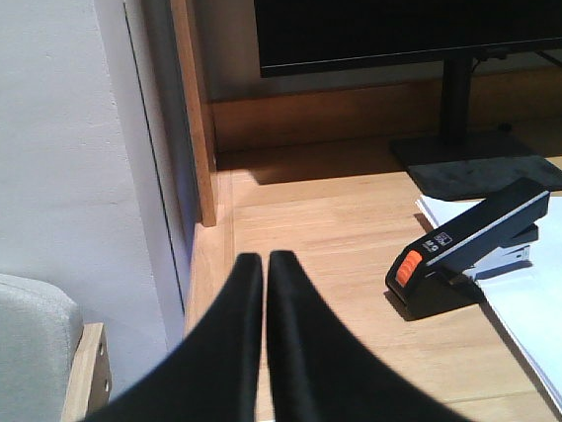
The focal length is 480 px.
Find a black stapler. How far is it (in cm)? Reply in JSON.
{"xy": [435, 273], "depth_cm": 39.6}
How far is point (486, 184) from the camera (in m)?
0.568
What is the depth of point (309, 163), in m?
0.679
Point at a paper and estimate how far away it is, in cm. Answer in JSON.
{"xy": [539, 300], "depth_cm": 39.6}
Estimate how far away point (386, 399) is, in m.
0.061
